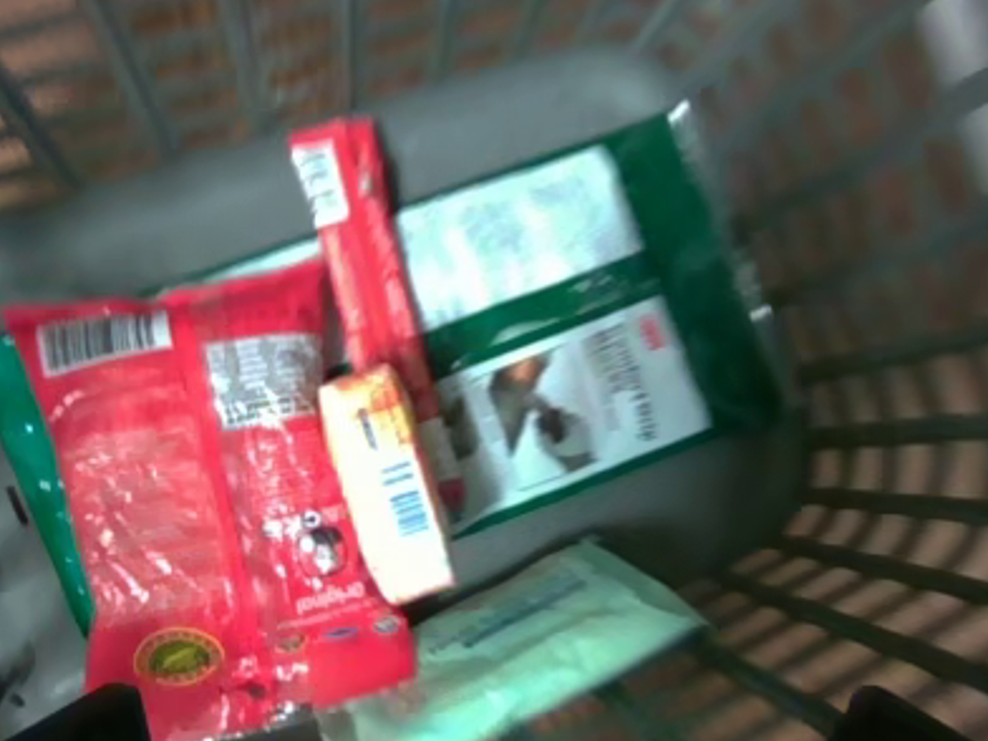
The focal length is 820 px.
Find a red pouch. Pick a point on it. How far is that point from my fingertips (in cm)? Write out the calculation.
Where the fingertips would meet: pixel (477, 732), depth ≈ 9.5 cm
Red pouch: pixel (336, 152), depth ≈ 31.9 cm
Forward = object depth - fingertip depth = 31.9 - 9.5 = 22.4 cm
Right of the fingertips ≈ -5.7 cm
Down from the fingertips ≈ -14.7 cm
Total distance = √(forward² + right² + down²) = √(22.4² + (-5.7)² + (-14.7)²) = 27.4 cm
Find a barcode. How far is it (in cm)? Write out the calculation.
Location: (89, 341)
Edges: (42, 352), (167, 324)
Span in the image = √((167 - 42)² + (352 - 324)²) = 128 px
Actual span ≈ 4.2 cm
Distance = focal length · actual span / span in the image = 820 · 4.2 / 128 = 26.9 cm
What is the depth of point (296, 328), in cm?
29.2
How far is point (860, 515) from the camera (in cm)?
31.8
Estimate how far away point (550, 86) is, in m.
0.343
